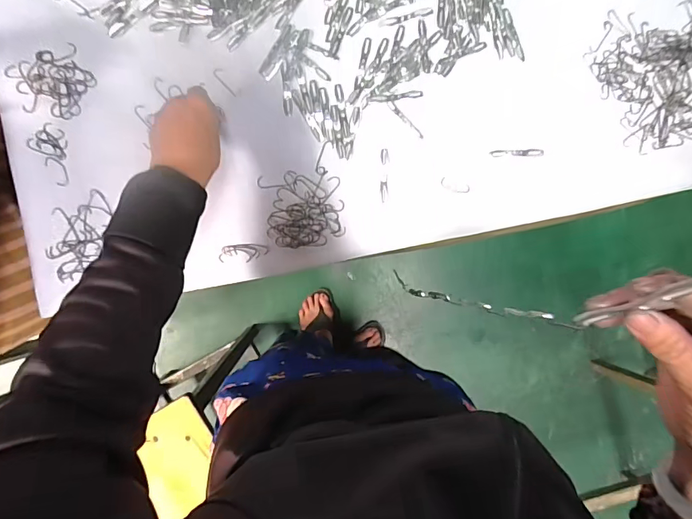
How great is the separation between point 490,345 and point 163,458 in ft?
3.25

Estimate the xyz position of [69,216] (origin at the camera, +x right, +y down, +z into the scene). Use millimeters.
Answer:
(-325, -50, 507)

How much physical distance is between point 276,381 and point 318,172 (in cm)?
24.9

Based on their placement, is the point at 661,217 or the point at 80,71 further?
the point at 661,217

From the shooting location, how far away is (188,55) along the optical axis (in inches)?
20.31

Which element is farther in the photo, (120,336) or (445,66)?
(445,66)

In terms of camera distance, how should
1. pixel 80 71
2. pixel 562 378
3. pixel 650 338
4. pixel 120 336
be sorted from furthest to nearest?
pixel 562 378, pixel 80 71, pixel 120 336, pixel 650 338

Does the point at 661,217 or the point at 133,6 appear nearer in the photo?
the point at 133,6

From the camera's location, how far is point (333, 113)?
52.3cm

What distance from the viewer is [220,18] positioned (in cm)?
51.1

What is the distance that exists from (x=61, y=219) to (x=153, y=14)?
0.871 ft

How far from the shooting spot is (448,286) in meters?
1.24

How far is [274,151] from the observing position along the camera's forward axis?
1.706ft

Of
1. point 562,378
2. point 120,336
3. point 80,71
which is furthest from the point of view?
point 562,378

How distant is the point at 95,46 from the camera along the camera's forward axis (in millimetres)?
510

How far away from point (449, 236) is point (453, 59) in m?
0.22

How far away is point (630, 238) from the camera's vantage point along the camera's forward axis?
1333mm

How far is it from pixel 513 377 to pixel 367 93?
3.711 feet

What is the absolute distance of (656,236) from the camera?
1.32 m

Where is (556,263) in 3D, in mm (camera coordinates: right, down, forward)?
(684, 14, 1383)

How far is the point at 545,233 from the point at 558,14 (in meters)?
0.94

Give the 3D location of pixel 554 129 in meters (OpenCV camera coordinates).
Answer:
(0.263, -0.163, 0.538)

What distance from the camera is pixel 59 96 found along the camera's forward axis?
509 millimetres
